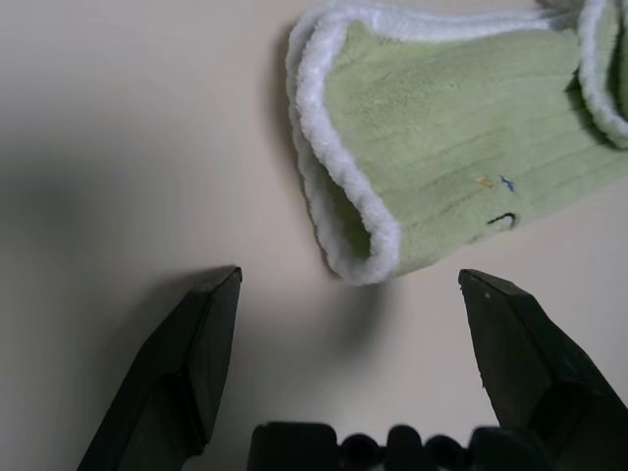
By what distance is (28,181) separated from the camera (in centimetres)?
11.0

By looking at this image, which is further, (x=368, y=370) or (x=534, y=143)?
(x=534, y=143)

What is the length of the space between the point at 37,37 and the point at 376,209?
116mm

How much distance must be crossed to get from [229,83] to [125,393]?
114mm

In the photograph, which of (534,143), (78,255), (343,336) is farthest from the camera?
(534,143)

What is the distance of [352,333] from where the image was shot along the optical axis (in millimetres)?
152

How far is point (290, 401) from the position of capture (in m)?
0.14

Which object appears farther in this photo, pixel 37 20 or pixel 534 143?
pixel 534 143

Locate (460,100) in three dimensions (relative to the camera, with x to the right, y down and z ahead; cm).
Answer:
(6.5, -6.2, 17.1)

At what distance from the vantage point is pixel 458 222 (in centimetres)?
14.5

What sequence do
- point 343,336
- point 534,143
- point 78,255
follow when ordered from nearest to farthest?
point 78,255
point 343,336
point 534,143

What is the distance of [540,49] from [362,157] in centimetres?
14.1

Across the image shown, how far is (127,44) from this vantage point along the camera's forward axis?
12.9 centimetres

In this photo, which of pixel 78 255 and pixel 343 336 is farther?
pixel 343 336

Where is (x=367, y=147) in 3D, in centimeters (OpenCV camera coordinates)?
(2.0, -3.4, 14.4)

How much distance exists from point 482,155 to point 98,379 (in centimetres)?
17.1

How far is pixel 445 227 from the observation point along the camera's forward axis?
14.0 cm

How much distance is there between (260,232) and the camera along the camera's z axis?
0.462ft

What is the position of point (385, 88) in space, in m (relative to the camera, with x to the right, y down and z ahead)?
(0.028, -0.061, 0.155)

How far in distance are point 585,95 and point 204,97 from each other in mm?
219

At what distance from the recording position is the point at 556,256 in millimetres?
225

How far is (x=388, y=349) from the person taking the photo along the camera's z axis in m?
0.16

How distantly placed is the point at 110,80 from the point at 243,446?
12.7 centimetres
